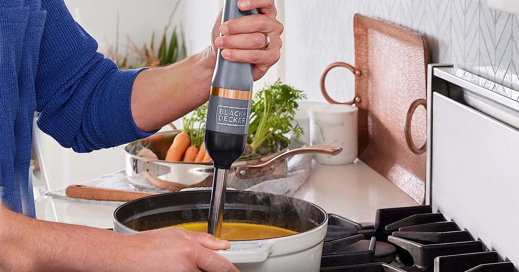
- How much is the width of the white ceramic mug at (334, 131)? No need to be exact. Tell me briefly.
- I'd say 0.1 metres.
- The stainless steel blender shaft at (217, 202) is how far from the camera? No need to be exact. Tell me briefly.
- Maybe 1.2 metres.
- what depth is the stainless steel pan at (205, 169) at
No need to be exact. Tell me briefly.
- 1.6 metres from the camera.
